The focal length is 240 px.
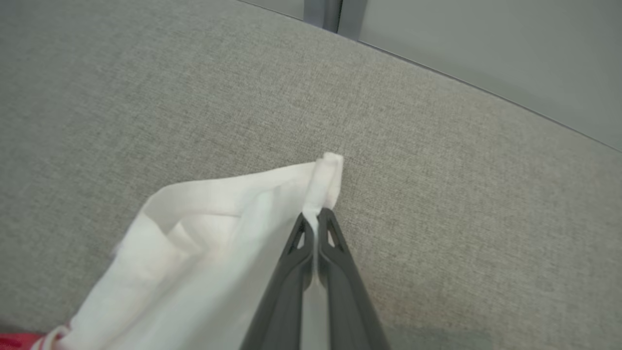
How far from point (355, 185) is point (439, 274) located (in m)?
0.064

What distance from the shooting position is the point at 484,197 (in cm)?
14.0

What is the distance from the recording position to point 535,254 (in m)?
0.137

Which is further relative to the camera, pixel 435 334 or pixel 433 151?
pixel 433 151

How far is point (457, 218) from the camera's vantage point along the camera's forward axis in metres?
0.136

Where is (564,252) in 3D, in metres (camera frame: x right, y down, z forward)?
(0.159, 0.048, 0.141)

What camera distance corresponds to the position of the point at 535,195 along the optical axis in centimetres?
14.2

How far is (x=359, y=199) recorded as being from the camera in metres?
0.133

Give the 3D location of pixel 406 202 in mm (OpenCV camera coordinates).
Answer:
(55, 16, 136)

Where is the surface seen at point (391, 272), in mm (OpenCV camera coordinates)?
(43, 51, 124)

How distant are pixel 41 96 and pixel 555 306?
1.053 feet

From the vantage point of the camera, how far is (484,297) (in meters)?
0.126

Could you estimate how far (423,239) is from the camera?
0.431ft

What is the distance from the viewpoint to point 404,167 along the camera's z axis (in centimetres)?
14.0

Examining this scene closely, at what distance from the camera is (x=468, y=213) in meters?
0.138

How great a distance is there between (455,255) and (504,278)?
0.103 ft

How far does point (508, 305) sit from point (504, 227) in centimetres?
4.3

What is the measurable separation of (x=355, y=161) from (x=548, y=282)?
0.134 m

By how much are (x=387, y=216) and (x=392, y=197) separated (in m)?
0.011
